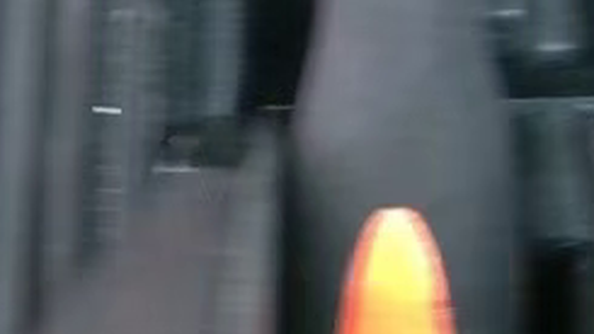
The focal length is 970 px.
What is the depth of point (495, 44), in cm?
9.7
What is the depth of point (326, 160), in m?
0.08
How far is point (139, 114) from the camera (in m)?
0.10
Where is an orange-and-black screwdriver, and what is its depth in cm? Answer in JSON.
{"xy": [406, 318], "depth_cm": 7.9}
